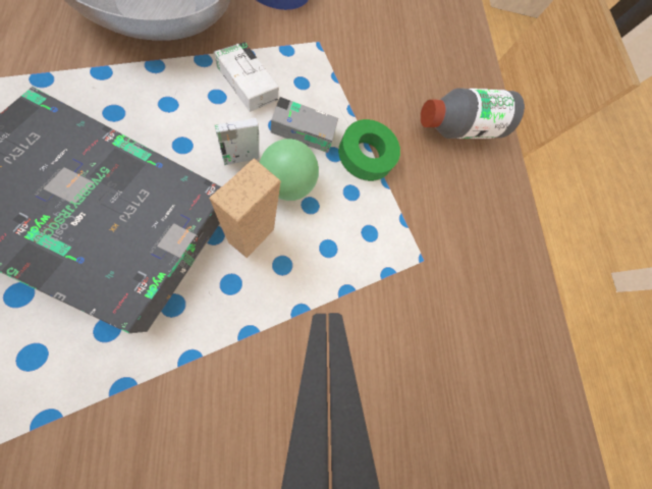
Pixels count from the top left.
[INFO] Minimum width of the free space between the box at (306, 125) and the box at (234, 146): 2.9 centimetres
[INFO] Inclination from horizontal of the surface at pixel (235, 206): 0 deg
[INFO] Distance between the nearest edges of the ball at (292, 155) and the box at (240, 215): 1.8 centimetres
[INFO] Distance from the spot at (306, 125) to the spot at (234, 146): 7.9 centimetres
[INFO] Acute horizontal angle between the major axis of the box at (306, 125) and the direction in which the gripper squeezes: 15 deg
